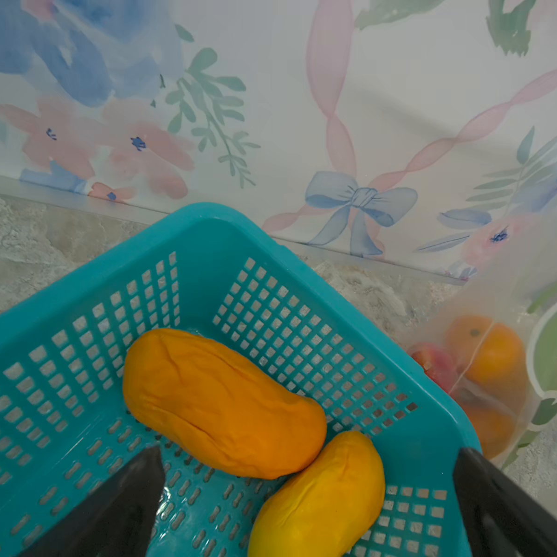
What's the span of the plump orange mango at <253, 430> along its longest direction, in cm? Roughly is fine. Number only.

15

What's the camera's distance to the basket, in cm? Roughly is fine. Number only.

16

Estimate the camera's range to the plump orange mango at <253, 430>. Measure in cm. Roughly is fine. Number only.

21

